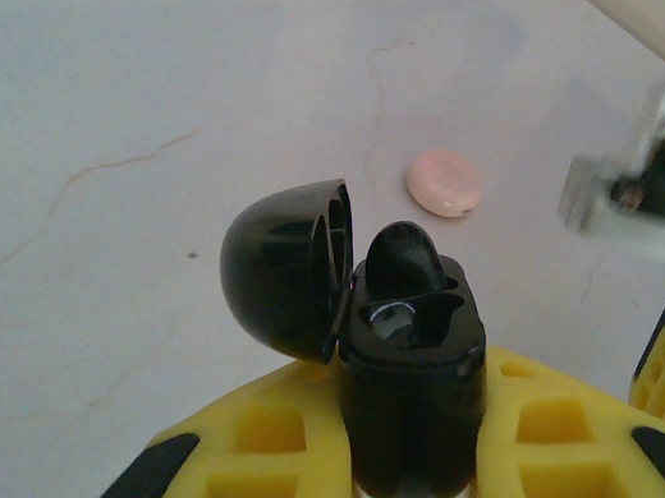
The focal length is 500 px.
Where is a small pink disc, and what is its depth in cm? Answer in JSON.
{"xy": [441, 181], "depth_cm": 30.9}
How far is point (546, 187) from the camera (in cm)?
38.1
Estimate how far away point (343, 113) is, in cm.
34.9
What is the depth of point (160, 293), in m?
0.22
